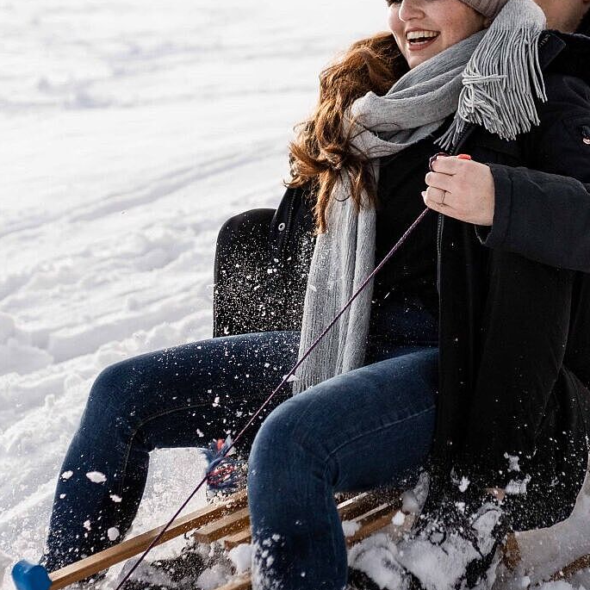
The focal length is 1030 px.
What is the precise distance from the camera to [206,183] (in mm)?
6040

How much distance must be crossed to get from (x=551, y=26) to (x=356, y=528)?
1547mm

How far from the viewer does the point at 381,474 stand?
2042 millimetres

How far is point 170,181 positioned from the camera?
20.0 ft

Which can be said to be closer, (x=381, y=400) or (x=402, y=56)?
(x=381, y=400)

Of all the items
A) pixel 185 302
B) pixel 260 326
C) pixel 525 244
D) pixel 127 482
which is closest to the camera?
pixel 525 244

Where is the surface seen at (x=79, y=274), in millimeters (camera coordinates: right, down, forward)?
(-997, -97, 4766)

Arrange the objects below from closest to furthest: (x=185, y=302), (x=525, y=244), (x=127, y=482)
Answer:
1. (x=525, y=244)
2. (x=127, y=482)
3. (x=185, y=302)

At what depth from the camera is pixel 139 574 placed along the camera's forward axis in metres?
2.35

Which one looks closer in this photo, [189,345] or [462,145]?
[462,145]

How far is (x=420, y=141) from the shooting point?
2.24m

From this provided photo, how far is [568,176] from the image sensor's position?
195cm

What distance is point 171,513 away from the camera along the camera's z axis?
2819 millimetres

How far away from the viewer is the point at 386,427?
2.00 metres

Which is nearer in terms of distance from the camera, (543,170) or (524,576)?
(543,170)

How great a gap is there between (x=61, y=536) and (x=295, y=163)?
3.31 ft

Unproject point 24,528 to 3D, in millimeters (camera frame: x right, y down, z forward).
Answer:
(-779, 671, 2991)

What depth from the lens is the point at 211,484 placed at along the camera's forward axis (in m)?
2.53

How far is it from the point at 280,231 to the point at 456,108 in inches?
26.3

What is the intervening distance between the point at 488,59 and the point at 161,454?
168 cm

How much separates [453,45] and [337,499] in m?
1.03

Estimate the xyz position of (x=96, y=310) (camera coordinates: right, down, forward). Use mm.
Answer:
(-846, 65, 4385)

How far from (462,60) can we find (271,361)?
0.83m
